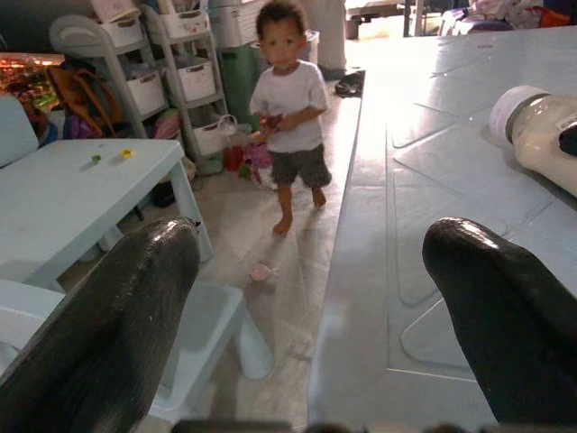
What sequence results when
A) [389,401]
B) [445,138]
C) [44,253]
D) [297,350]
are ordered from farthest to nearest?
[297,350] → [44,253] → [445,138] → [389,401]

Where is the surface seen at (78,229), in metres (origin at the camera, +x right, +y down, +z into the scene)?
(-0.451, 0.028, 0.775)

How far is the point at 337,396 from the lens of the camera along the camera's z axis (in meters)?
0.132

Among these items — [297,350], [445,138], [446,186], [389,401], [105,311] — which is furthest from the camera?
[297,350]

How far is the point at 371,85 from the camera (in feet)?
1.599

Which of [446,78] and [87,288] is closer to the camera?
[87,288]

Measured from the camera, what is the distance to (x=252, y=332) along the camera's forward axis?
869 mm

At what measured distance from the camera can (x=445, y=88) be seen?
43.8 cm

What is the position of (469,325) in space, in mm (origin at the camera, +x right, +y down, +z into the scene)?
(40, 24, 82)

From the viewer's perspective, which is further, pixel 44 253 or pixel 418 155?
pixel 44 253

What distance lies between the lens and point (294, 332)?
1037 mm

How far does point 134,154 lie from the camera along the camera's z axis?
1.052m

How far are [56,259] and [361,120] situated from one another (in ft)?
2.167

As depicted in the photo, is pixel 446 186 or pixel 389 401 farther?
pixel 446 186

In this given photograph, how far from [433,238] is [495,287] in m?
0.027

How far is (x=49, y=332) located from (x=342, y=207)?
0.650 ft

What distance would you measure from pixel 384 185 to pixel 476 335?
18.2cm

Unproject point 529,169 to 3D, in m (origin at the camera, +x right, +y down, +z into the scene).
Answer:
(0.166, -0.033, 0.254)

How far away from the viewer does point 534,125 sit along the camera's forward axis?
242mm

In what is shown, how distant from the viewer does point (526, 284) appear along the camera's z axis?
6.8cm

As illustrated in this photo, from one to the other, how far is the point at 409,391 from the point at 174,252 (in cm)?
9.8

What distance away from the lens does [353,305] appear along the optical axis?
16.4 centimetres

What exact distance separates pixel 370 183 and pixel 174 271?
198 mm
